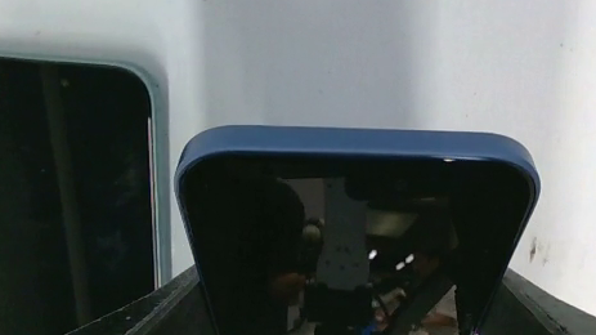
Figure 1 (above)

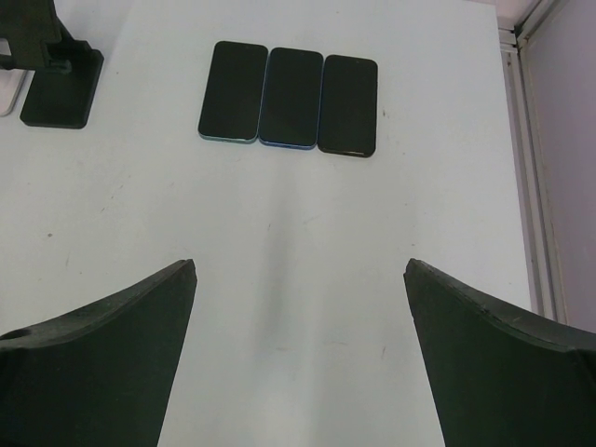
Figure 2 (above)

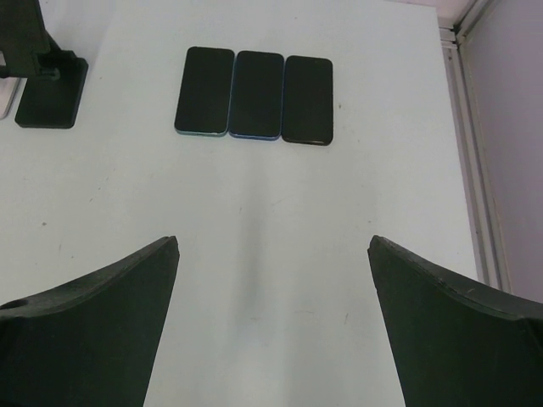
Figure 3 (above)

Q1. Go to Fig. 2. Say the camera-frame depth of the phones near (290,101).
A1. 447 mm.

